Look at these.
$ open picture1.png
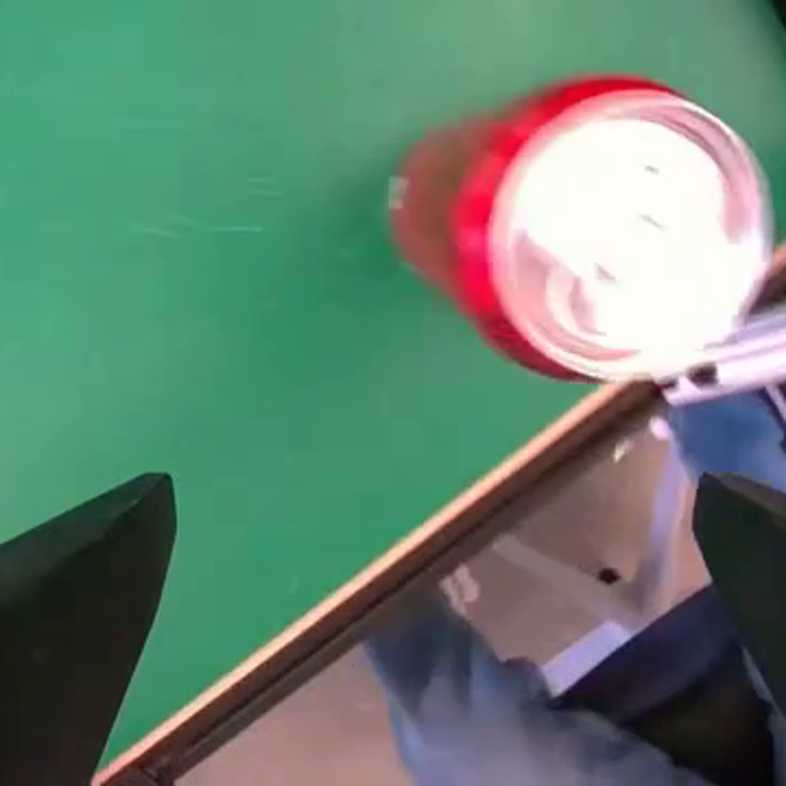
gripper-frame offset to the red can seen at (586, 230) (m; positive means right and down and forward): [0.03, -0.04, 0.04]
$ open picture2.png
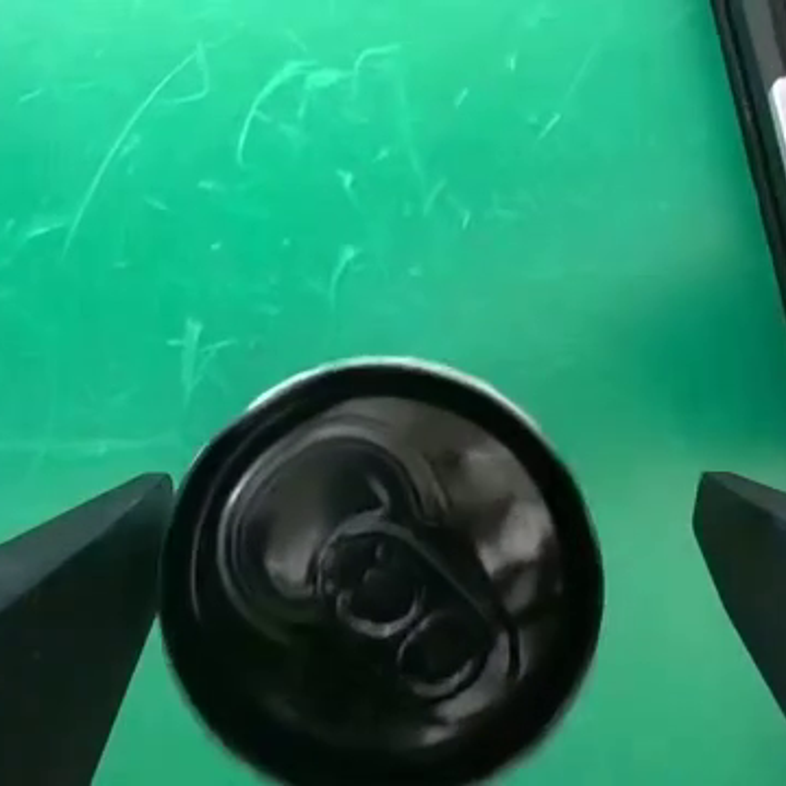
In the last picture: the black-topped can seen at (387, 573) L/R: left
